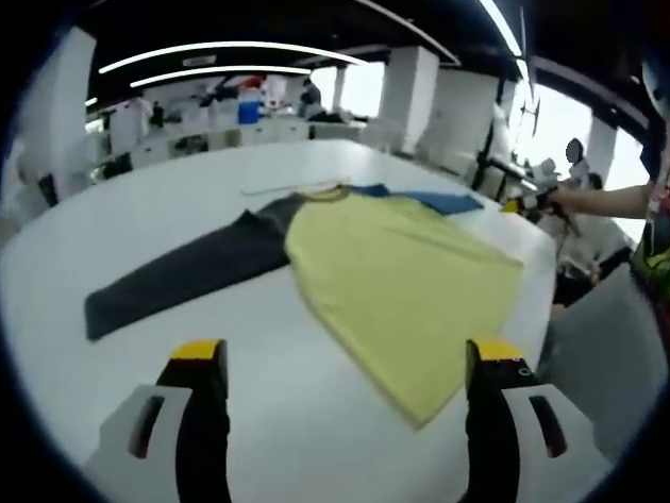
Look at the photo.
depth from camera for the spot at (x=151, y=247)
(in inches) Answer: 11.0
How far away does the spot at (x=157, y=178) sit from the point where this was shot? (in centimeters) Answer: 54.7
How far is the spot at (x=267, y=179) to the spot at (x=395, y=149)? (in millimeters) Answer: 3817
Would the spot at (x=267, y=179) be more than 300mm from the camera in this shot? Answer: Yep.
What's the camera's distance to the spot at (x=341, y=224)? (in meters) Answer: 0.377
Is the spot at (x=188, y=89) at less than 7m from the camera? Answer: Yep.
